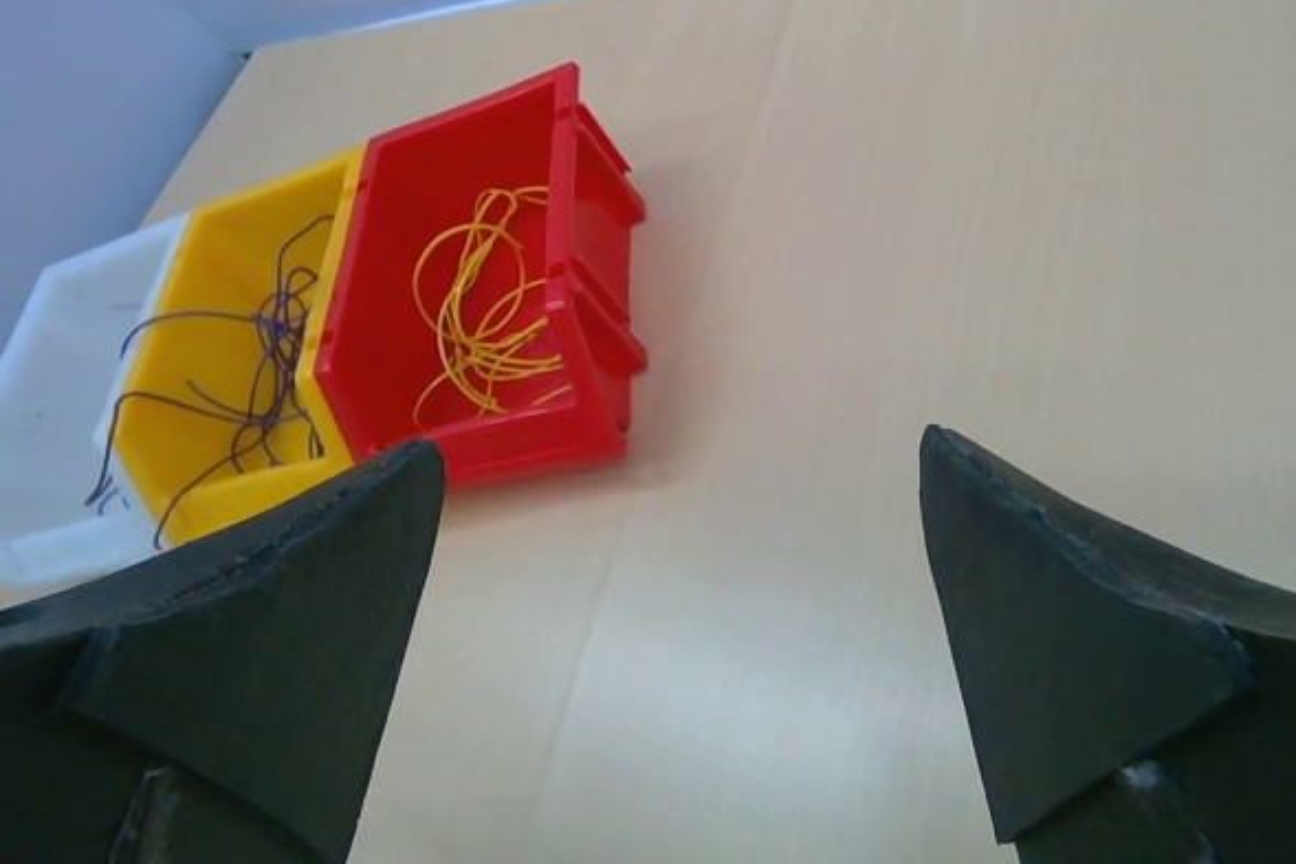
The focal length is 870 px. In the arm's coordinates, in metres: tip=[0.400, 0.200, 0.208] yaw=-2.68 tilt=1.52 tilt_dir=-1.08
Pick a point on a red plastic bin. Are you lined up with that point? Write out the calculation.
Red plastic bin: pixel (524, 137)
Where the gripper would land if it went straight down: (913, 704)
Gap right in the image ≈ -0.136 m
Gap up in the image ≈ 0.260 m
Image right, in the arm's axes = (cos(yaw), sin(yaw)) = (cos(-2.68), sin(-2.68)) = (-0.895, -0.445)
Image up, in the arm's axes = (-sin(yaw), cos(yaw)) = (0.445, -0.895)
Move = gap right * image right + gap up * image up = -0.136 * (-0.895, -0.445) + 0.260 * (0.445, -0.895) = (0.237, -0.172) m
New position = tip + move = (0.400, 0.200) + (0.237, -0.172) = (0.637, 0.028) m
Length of the move = sqrt(0.237^2 + (-0.172)^2) = 0.293 m
Lined up (within 0.02 m)? 0.293 >= 0.02, so no
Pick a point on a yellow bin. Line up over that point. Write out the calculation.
Yellow bin: pixel (223, 269)
Where the gripper would land if it went straight down: (913, 704)
Gap right in the image ≈ -0.326 m
Gap up in the image ≈ 0.239 m
Image right, in the arm's axes = (cos(yaw), sin(yaw)) = (cos(-2.68), sin(-2.68)) = (-0.895, -0.445)
Image up, in the arm's axes = (-sin(yaw), cos(yaw)) = (0.445, -0.895)
Move = gap right * image right + gap up * image up = -0.326 * (-0.895, -0.445) + 0.239 * (0.445, -0.895) = (0.398, -0.069) m
New position = tip + move = (0.400, 0.200) + (0.398, -0.069) = (0.798, 0.131) m
Length of the move = sqrt(0.398^2 + (-0.069)^2) = 0.404 m
Lined up before moving (within 0.02 m)? 0.404 >= 0.02, so no
